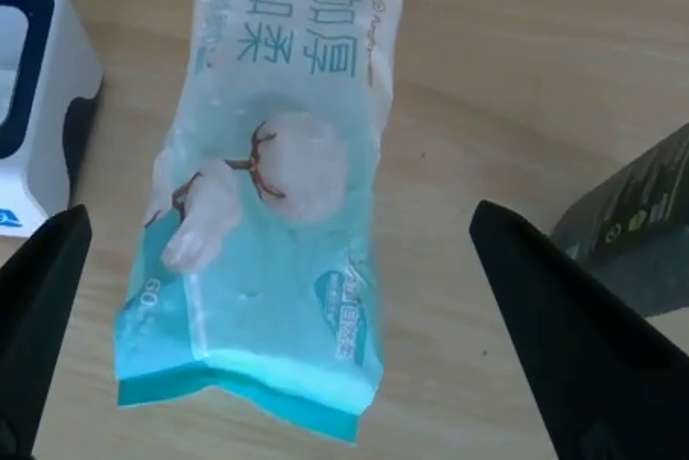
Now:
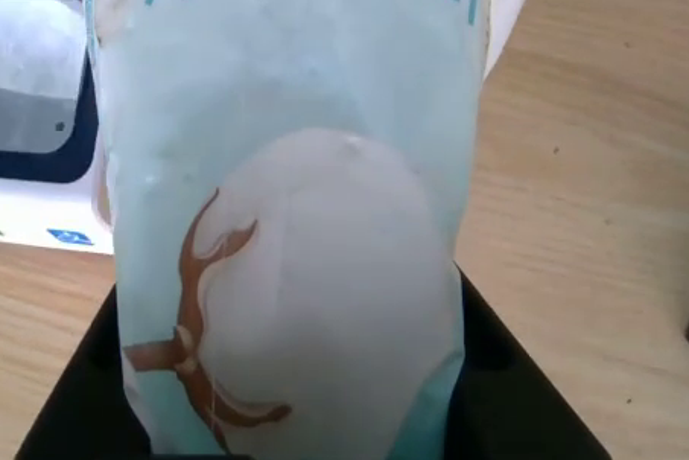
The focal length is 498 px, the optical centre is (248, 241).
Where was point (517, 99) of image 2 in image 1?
[390, 114]
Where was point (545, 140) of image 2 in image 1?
[412, 147]
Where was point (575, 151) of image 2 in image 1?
[436, 155]
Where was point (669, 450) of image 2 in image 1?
[515, 393]
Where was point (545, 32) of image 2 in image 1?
[411, 64]
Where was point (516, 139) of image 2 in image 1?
[390, 145]
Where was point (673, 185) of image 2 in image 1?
[509, 182]
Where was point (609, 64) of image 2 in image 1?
[459, 89]
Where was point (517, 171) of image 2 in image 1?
[391, 170]
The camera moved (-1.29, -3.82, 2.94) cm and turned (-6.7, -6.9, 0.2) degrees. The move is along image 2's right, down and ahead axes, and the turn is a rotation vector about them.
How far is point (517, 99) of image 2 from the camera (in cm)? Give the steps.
In image 1: (390, 114)
Lens distortion: small
Corrected for the turn = (390, 114) rotated by (6.7, 6.9, -0.2) degrees = (464, 42)
Disparity in y = 42 - 99 = -57 px
Pixels from centre = 42 - 241 = -199 px
Depth = (focal length · move down - pixels from centre · move ahead) / disparity = (498 · (-3.82) - (-199) · 2.94) / (-57) = (-1902.36 - (-585.06)) / (-57) = -1317.3 / (-57) = 23.1 cm
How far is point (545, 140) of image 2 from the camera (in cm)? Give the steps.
In image 1: (412, 147)
Lens distortion: small
Corrected for the turn = (412, 147) rotated by (6.7, 6.9, -0.2) degrees = (488, 78)
Disparity in y = 78 - 140 = -62 px
Pixels from centre = 78 - 241 = -163 px
Depth = (focal length · move down - pixels from centre · move ahead) / disparity = (498 · (-3.82) - (-163) · 2.94) / (-62) = (-1902.36 - (-479.22)) / (-62) = -1423.14 / (-62) = 23.0 cm
